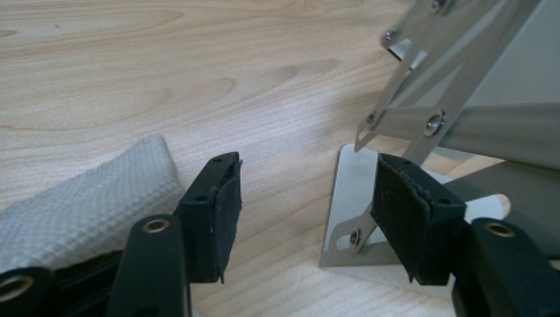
Along the camera's viewing axis, the grey cloth at column 85, row 204 is 3.5 in out.
The distance between the lens and the surface at column 263, row 27 is 8.6 in.
The distance between the camera and the surface at column 408, row 178 comes out to 3.3 in.
The depth of the surface at column 317, row 197 is 7.1 in.
The distance between the lens and the surface at column 301, row 260 is 6.5 in.
The surface at column 95, row 111 has a depth from the camera of 6.5 in.
Looking through the camera, the surface at column 122, row 32 is about 7.4 in away.
